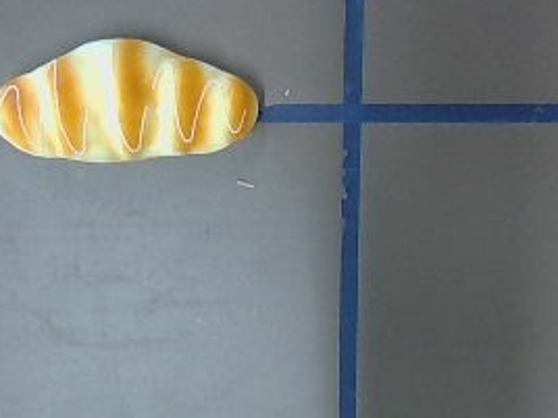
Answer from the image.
Point (198, 1) — depth in centimetres? Roughly is fine.
approx. 52 cm
Estimate the distance that separates point (59, 354) and point (275, 190). [centimetres] Roughly is fine.
approx. 15 cm
For this image, determine the depth of point (506, 325). [centimetres] Roughly is fine.
approx. 54 cm
Find the distance between point (469, 80) and point (198, 1). [centimetres] Roughly is fine.
approx. 15 cm
In three-dimensional space, how far apart are point (13, 331) and point (30, 240) in centimetres? Roughly is fine.
approx. 5 cm
